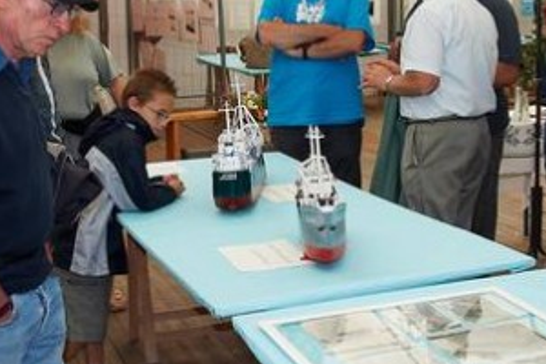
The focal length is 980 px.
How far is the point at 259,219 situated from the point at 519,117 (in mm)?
2551

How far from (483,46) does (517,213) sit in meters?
2.77

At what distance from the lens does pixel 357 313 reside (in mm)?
1922

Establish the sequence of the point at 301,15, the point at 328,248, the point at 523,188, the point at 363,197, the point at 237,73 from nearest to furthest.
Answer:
the point at 328,248
the point at 363,197
the point at 301,15
the point at 523,188
the point at 237,73

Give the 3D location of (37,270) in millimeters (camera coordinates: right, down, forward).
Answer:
(-458, 173, 1939)

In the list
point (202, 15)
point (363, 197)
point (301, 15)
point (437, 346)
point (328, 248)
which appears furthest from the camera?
point (202, 15)

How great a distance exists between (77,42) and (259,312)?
228 cm

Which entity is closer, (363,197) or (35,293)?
(35,293)

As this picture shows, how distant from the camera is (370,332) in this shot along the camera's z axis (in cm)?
181

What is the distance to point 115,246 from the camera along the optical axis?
10.1 feet

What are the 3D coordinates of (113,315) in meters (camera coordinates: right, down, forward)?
(-0.69, 0.58, 4.31)

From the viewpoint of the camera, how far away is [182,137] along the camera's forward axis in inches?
386

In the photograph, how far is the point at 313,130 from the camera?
2.43m

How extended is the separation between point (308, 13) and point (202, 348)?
4.50 ft

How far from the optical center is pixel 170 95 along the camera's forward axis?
293cm

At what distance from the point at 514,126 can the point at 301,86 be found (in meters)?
1.54

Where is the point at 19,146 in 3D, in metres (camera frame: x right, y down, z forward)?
(-0.46, -0.06, 1.83)

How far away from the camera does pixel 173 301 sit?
450cm

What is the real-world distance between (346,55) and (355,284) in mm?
1757

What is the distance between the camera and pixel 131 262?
3669mm

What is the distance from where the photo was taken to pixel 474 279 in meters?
2.20

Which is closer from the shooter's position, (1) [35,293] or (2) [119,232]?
(1) [35,293]

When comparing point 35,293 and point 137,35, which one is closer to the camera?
point 35,293
